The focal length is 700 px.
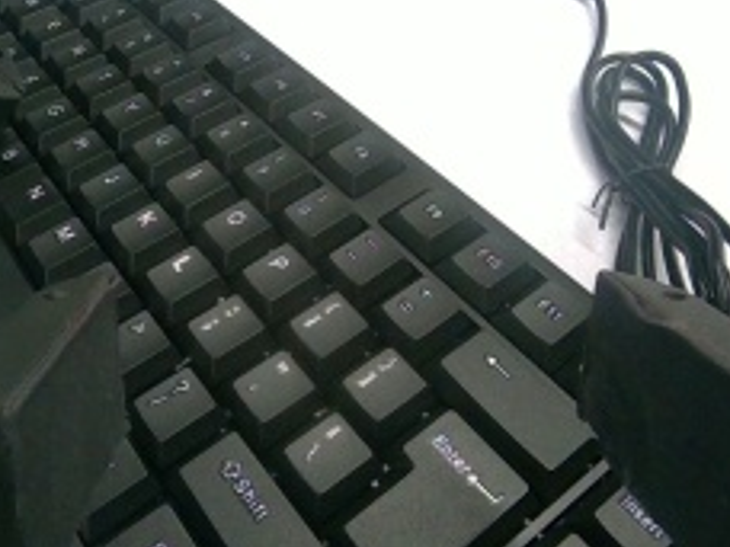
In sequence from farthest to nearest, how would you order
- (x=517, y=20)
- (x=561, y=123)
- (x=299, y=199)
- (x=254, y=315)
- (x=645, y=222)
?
(x=517, y=20)
(x=561, y=123)
(x=645, y=222)
(x=299, y=199)
(x=254, y=315)

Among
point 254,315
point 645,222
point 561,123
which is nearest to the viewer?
point 254,315

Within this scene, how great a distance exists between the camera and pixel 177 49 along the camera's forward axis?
225 mm

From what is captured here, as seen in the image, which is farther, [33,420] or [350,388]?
[350,388]

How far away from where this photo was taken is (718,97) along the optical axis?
0.253 meters

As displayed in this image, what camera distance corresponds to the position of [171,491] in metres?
0.136

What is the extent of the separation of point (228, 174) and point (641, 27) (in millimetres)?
180

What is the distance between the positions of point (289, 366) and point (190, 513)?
37mm

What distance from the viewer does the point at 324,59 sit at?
254 millimetres

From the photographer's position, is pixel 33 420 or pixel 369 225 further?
pixel 369 225

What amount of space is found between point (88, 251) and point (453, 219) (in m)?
0.092

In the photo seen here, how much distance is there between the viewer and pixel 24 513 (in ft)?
0.211

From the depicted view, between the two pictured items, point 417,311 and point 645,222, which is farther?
point 645,222

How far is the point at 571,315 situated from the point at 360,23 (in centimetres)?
15.9

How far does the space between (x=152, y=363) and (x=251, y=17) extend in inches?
6.63

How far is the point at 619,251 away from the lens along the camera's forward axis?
20.2 centimetres

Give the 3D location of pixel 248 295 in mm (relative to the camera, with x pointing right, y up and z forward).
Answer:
(-28, -5, 165)

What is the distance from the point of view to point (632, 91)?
0.775 ft

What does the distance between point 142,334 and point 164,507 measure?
0.133ft

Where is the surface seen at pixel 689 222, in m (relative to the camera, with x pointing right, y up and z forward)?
(0.082, 0.013, 0.188)

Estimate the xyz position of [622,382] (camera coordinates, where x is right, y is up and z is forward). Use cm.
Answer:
(3.3, -1.4, 9.3)

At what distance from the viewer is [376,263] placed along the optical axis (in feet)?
0.549

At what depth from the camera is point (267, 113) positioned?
20.3cm
